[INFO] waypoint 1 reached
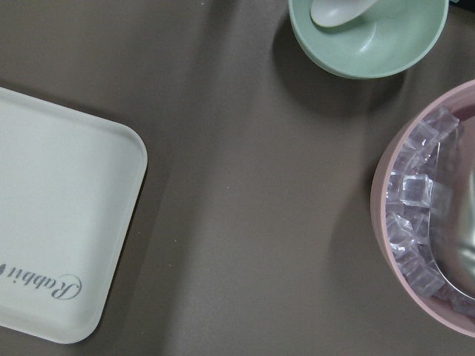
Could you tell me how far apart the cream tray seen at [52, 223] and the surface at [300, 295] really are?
26.0 centimetres

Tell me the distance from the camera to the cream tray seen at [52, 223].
34.4 centimetres

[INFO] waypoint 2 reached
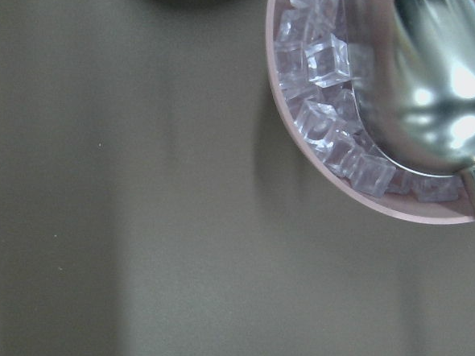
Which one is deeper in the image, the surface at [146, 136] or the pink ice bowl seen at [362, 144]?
the surface at [146, 136]

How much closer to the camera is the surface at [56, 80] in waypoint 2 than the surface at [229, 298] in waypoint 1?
7.8 centimetres

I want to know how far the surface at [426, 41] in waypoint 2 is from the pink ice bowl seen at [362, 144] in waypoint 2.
6.4 centimetres

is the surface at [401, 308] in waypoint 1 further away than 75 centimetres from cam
nope

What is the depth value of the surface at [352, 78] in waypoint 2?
22.7 centimetres

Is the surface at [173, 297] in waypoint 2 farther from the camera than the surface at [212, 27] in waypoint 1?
nope

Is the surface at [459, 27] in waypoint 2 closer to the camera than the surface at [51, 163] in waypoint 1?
yep

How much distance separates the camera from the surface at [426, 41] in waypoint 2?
20.0 centimetres

